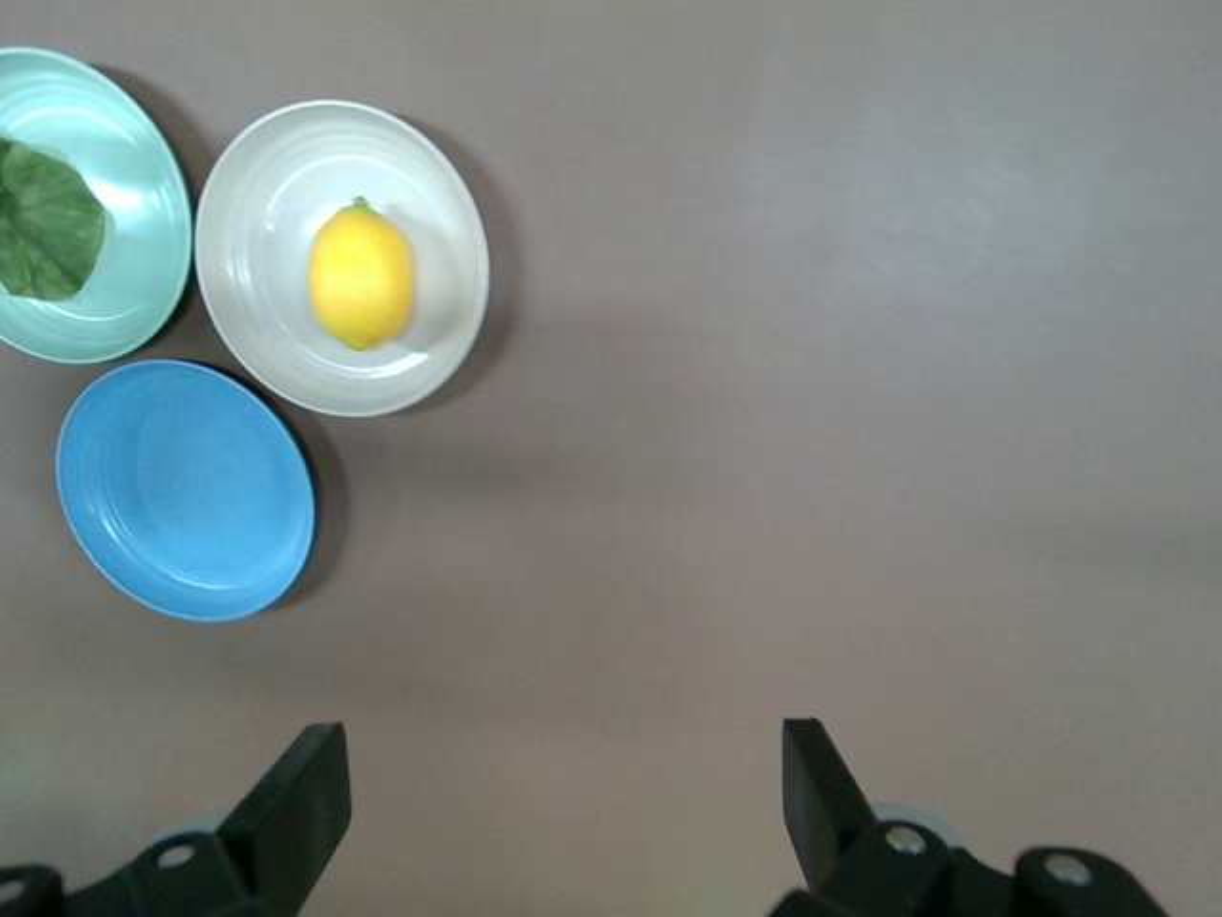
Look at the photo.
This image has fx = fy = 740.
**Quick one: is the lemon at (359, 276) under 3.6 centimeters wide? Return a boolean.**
False

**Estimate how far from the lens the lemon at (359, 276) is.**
44.3 centimeters.

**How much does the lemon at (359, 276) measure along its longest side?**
9.3 centimeters.

